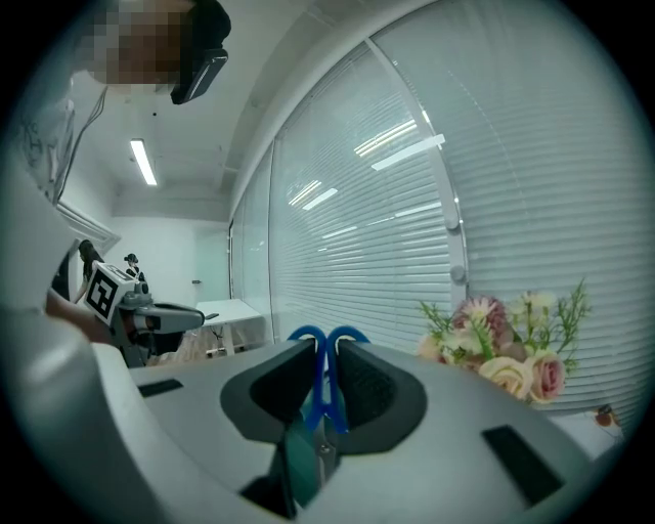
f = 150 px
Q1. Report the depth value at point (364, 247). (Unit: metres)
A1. About 0.50 metres.

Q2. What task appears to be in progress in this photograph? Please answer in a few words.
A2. Gripping a pair of scissors

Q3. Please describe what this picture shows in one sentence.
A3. A wide-angle view shows a gripper with dark pads around a pair of blue-handled scissors, with artificial-looking flowers to the right, glass panels with blinds behind, and a person at the upper left whose face is blurred.

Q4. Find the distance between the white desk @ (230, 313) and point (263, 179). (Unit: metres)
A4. About 1.33 metres.

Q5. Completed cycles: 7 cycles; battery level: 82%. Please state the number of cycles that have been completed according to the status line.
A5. The status line reports that 7 cycles have been completed.

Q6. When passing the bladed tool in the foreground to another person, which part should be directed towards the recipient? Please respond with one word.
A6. Handles

